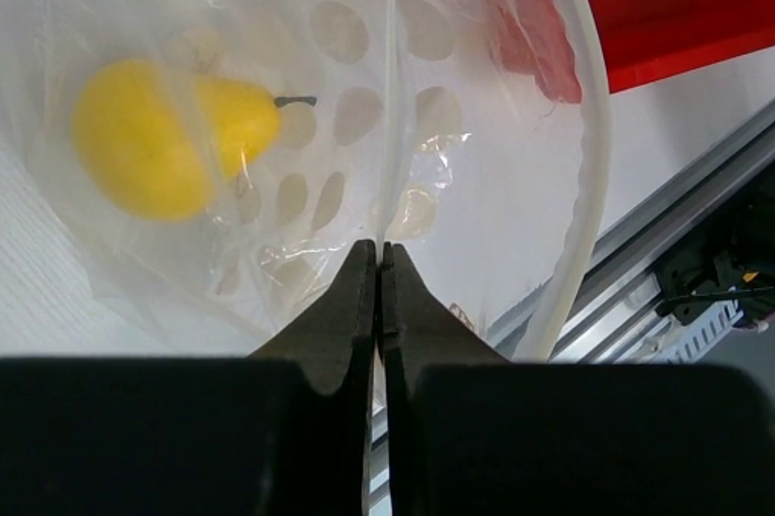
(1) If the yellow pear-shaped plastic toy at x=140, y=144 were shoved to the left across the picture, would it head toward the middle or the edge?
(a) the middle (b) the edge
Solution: b
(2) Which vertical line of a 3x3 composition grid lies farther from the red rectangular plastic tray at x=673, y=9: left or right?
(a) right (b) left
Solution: b
